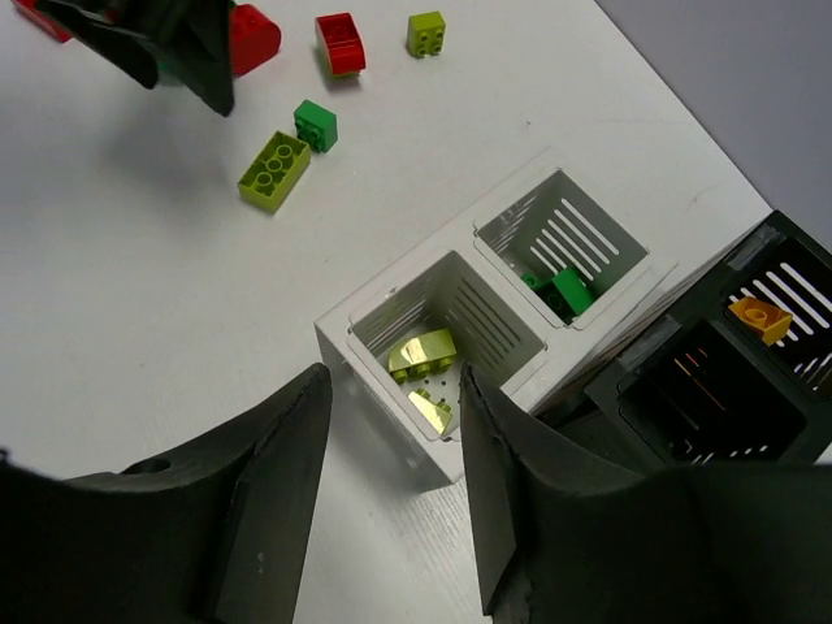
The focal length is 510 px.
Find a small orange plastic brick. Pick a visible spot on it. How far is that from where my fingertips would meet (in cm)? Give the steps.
Where the fingertips would meet: pixel (394, 376), depth ≈ 14.9 cm
Small orange plastic brick: pixel (770, 321), depth ≈ 35.4 cm
Forward = object depth - fingertip depth = 35.4 - 14.9 = 20.5 cm
Right of the fingertips ≈ 25.5 cm
Down from the fingertips ≈ -1.5 cm
Straight-line distance = √(forward² + right² + down²) = √(20.5² + 25.5² + (-1.5)²) = 32.8 cm
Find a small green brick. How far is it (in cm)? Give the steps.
Position in the image: (273, 174)
Edges: (256, 158), (294, 184)
Size in the image = √((294 - 256)² + (184 - 158)²) = 46 px
Physical size ≈ 3.7 cm
Depth = focal length · physical size / size in the image = 510 · 3.7 / 46 = 41.0 cm
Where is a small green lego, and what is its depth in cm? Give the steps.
Position in the image: (425, 29)
Edges: (408, 35), (443, 35)
Size in the image = 443 - 408 = 35 px
Physical size ≈ 3.5 cm
Depth = focal length · physical size / size in the image = 510 · 3.5 / 35 = 51.0 cm
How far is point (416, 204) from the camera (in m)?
0.448
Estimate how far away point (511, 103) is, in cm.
50.2
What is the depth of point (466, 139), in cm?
47.9
